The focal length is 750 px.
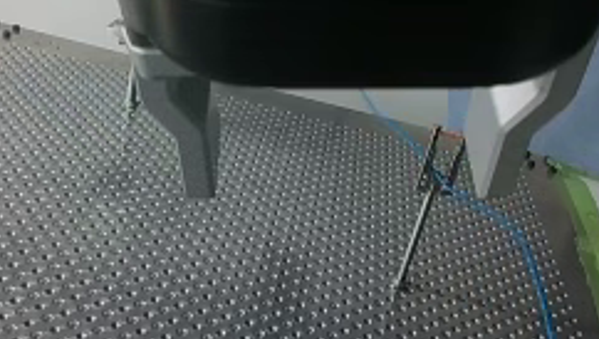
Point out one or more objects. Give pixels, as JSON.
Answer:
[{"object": "clip post", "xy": [422, 211]}]

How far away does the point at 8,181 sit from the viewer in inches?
28.36

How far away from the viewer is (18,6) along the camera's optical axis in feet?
4.952

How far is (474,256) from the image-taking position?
793mm

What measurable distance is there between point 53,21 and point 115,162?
2.738ft

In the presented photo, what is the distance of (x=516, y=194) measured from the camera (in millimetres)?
947

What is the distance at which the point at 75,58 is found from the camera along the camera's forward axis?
1010 millimetres

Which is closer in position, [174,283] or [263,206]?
[174,283]

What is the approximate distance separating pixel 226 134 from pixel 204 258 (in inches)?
10.16

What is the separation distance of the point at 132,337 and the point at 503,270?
0.395m

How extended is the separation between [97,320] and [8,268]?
9.4cm

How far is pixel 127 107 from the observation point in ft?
2.999

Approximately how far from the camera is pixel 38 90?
0.901 meters

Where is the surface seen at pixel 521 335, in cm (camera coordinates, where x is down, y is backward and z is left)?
(15.0, -69.0, -20.1)

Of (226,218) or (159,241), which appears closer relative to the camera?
(159,241)

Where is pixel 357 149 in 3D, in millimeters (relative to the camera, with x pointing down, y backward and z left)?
(-25, -956, -74)

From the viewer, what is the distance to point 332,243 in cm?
75.2

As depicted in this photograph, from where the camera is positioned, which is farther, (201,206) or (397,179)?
(397,179)
